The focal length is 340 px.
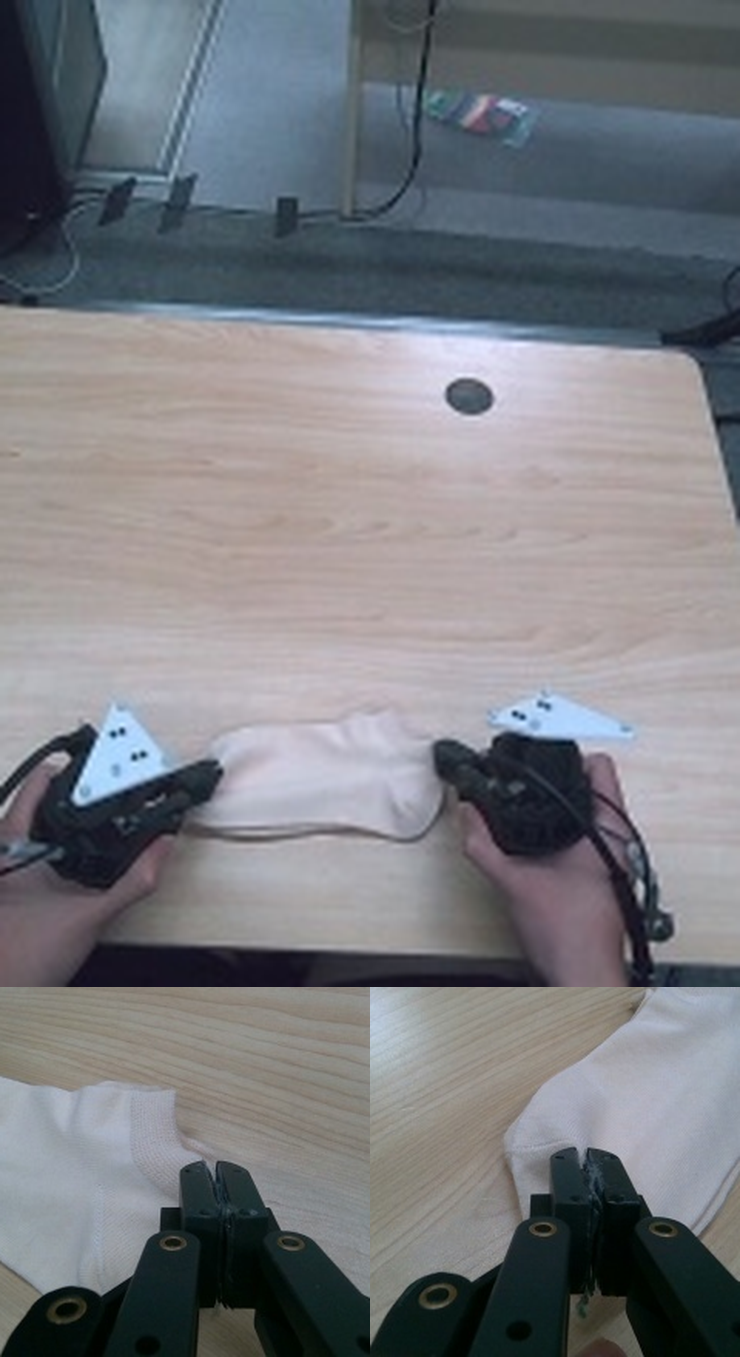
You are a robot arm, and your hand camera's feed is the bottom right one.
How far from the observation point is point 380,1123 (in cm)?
13.4

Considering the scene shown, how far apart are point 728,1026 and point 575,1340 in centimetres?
17.3

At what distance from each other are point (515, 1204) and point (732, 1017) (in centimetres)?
15.8

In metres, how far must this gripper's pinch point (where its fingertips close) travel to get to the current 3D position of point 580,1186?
0.03

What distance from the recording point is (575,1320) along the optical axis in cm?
10.6

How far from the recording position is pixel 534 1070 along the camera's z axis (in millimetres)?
158

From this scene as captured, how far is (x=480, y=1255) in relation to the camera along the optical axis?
0.11 metres

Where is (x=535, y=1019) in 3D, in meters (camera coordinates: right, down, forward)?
(-0.010, -0.080, 0.177)

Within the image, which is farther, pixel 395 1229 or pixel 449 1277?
pixel 395 1229

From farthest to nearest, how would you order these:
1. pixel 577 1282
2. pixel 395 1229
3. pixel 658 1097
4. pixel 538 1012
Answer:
pixel 538 1012 → pixel 658 1097 → pixel 395 1229 → pixel 577 1282

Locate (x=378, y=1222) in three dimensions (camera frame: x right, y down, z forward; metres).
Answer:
(-0.062, 0.017, 0.115)

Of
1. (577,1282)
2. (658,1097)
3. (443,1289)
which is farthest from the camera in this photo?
(658,1097)

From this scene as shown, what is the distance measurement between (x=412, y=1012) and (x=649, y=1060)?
0.12m

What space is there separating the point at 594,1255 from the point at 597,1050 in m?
0.11

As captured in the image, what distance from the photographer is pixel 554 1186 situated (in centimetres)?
8.7

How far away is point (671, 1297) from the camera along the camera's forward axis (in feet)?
0.19

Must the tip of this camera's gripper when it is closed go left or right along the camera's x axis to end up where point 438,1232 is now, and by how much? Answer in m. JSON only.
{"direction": "left", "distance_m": 0.048}

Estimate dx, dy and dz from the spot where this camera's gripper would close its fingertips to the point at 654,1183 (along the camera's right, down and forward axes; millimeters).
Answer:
(28, -3, 7)

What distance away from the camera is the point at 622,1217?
8.0cm

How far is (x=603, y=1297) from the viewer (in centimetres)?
10.6

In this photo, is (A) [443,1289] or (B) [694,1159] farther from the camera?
(B) [694,1159]

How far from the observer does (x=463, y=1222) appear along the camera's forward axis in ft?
0.39

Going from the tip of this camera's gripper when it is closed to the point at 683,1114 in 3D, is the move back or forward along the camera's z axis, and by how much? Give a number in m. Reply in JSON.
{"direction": "forward", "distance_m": 0.031}

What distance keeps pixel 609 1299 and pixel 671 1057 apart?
12.1cm

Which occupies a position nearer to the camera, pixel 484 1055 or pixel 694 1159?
pixel 694 1159

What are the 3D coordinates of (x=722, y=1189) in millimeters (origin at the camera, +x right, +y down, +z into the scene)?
(64, 7, 129)

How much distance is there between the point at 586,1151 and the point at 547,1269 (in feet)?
0.20
